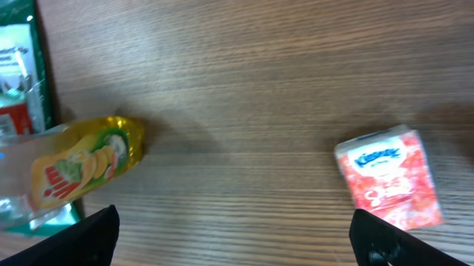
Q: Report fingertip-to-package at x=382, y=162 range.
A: about 13.3 cm
